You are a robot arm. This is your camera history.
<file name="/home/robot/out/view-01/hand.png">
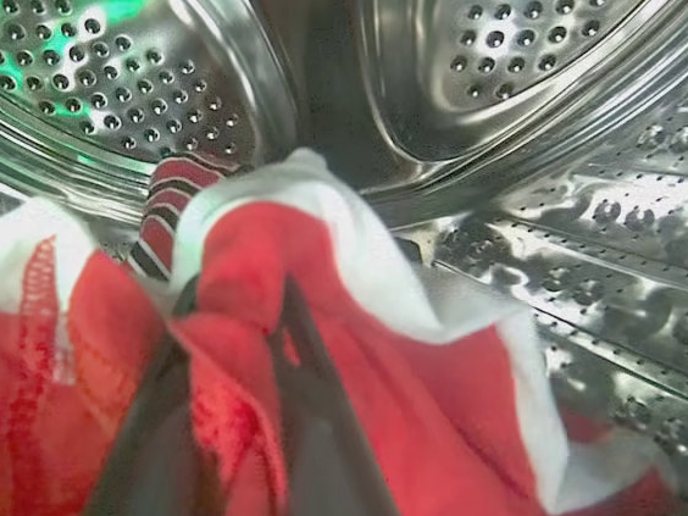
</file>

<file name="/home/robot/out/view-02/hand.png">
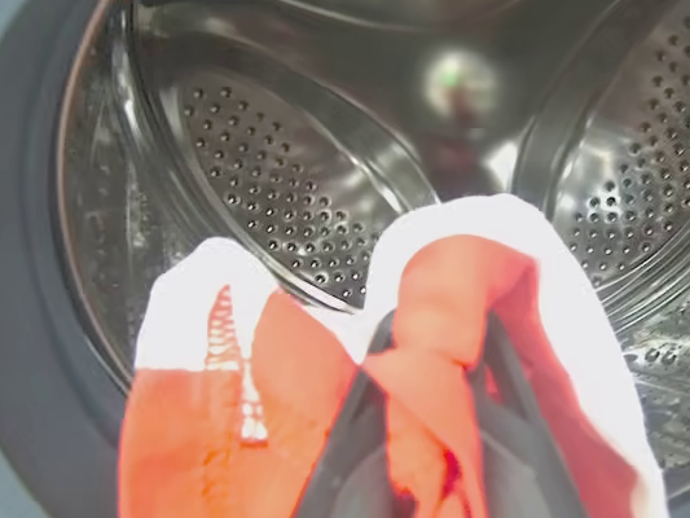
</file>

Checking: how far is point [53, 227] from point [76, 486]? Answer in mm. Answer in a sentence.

The segment joining point [53, 227] and point [76, 486] has a length of 89mm.

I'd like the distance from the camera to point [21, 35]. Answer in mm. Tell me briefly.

In camera coordinates, point [21, 35] has a depth of 155mm.

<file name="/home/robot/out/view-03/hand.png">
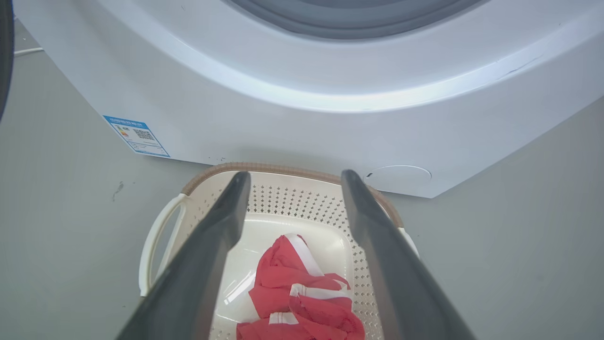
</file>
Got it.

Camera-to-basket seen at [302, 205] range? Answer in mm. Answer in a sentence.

The distance between the lens and the basket seen at [302, 205] is 410mm.

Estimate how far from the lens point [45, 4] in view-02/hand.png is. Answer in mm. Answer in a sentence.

The distance between the camera and point [45, 4] in view-02/hand.png comes out to 150mm.

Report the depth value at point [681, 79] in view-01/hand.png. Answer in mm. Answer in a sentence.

From where the picture was taken, point [681, 79] in view-01/hand.png is about 366mm away.

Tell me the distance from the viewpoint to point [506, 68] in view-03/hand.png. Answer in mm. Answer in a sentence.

Point [506, 68] in view-03/hand.png has a depth from the camera of 217mm.

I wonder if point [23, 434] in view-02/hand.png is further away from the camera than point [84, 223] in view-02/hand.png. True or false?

False

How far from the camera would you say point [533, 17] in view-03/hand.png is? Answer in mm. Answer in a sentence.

The distance from the camera to point [533, 17] in view-03/hand.png is 188mm.

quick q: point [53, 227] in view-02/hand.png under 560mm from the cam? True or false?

True

